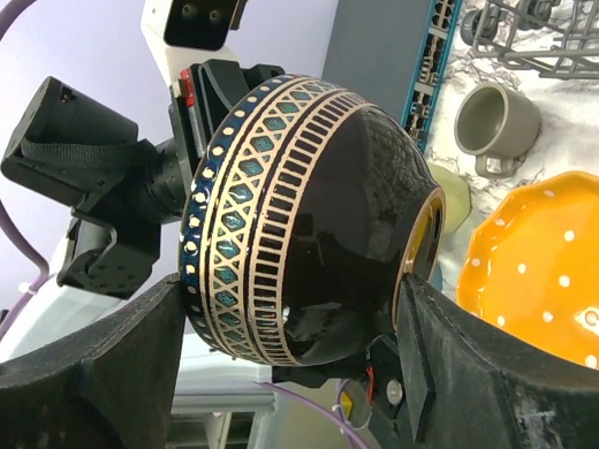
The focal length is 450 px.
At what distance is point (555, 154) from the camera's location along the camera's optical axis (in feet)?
1.274

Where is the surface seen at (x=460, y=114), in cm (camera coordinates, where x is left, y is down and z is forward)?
(-15.7, -10.7, 43.4)

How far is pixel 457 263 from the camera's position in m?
0.483

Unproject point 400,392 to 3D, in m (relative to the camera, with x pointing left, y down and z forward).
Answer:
(-0.120, 0.199, 0.529)

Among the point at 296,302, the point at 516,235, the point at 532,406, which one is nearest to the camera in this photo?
the point at 532,406

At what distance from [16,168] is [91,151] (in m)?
0.050

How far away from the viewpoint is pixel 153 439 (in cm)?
11.5

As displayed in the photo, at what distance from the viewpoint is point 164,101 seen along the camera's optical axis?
28.64 inches

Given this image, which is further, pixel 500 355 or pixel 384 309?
pixel 384 309

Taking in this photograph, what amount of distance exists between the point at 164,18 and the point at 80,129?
8.5 cm

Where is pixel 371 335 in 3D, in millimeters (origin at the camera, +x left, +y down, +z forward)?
(-23, 36, 144)

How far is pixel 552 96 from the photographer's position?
0.399 metres

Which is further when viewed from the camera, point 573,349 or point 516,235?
point 516,235

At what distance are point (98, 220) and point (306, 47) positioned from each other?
0.569 m

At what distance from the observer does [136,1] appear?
680mm

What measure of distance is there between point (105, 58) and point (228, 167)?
0.663 meters

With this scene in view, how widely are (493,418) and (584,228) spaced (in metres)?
0.280

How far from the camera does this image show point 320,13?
2.533 ft

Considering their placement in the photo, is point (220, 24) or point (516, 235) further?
point (516, 235)

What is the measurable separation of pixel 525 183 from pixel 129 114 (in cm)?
58.2

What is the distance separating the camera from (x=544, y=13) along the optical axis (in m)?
0.386

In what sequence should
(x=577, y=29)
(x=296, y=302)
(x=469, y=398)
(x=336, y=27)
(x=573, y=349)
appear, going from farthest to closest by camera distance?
(x=336, y=27) > (x=577, y=29) > (x=573, y=349) > (x=296, y=302) > (x=469, y=398)

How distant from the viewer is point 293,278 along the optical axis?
0.126 meters
